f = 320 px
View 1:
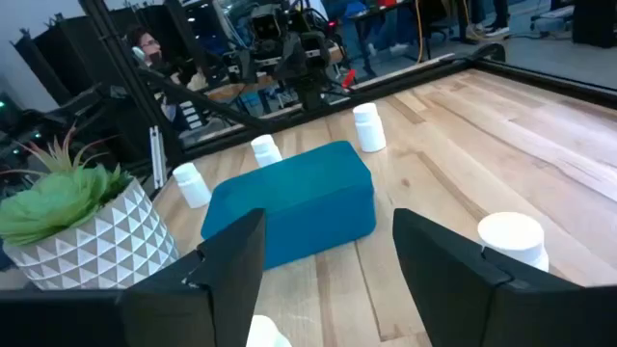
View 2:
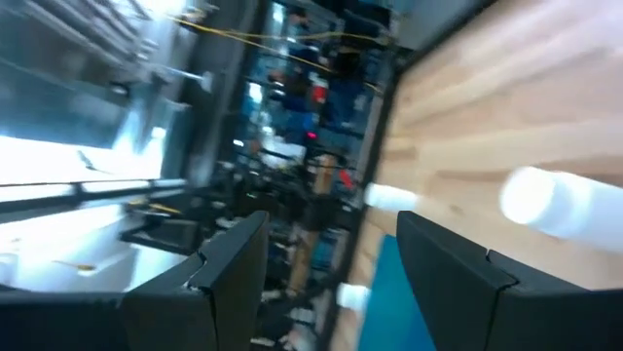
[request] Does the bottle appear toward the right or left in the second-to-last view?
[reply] left
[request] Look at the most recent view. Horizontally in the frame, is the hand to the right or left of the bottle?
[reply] left
